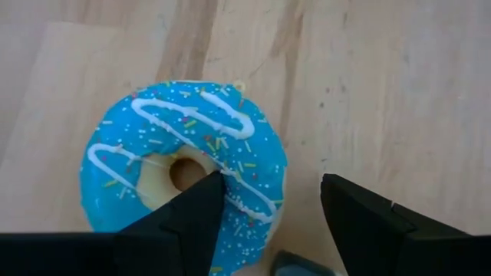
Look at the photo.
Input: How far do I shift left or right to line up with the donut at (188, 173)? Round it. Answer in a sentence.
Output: For the fingers to line up with the donut at (188, 173), the hand should shift 4 cm left.
